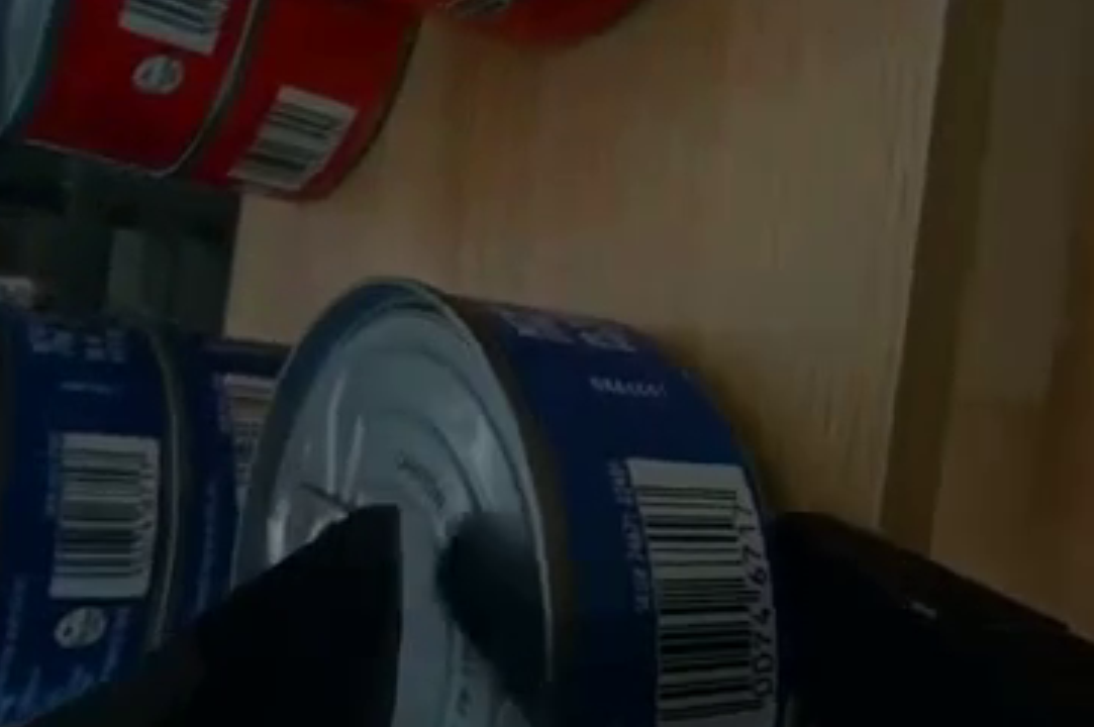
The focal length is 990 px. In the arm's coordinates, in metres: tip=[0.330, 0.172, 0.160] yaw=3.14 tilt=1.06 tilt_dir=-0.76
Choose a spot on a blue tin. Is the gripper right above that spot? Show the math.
Blue tin: at (550, 607)
Going straight down, the gripper lands at: (615, 558)
Error right in the picture ≈ 0.009 m, ignoring height (the point only appears left of the landing spot because of the viewpoint)
Error up in the picture ≈ -0.007 m
Picture right, in the arm's axes = (cos(yaw), sin(yaw)) = (cos(3.14), sin(3.14)) = (-1.000, 0.002)
Picture up, in the arm's axes = (-sin(yaw), cos(yaw)) = (-0.002, -1.000)
Move = error right * picture right + error up * picture up = 0.009 * (-1.000, 0.002) + (-0.007) * (-0.002, -1.000) = (-0.009, 0.007) m
New position = tip + move = (0.330, 0.172) + (-0.009, 0.007) = (0.321, 0.179) m
Length of the move = sqrt((-0.009)^2 + 0.007^2) = 0.011 m
Lined up (within 0.02 m)? 0.011 < 0.02, so yes
